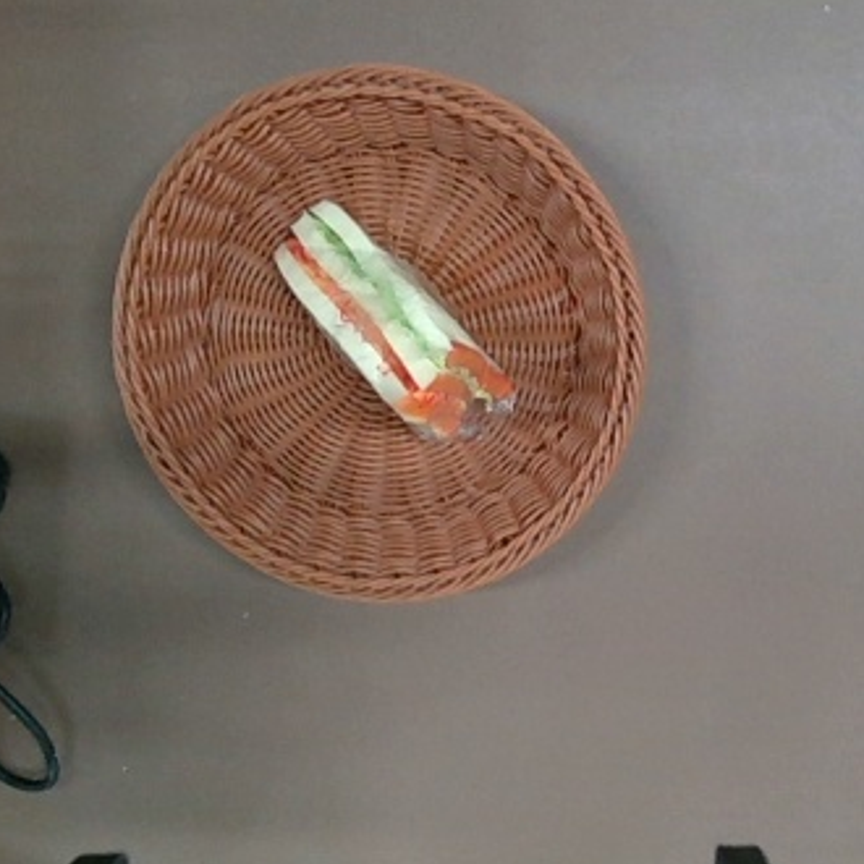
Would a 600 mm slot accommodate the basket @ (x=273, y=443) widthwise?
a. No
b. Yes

b

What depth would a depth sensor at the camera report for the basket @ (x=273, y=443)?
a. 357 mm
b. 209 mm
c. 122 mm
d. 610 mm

d

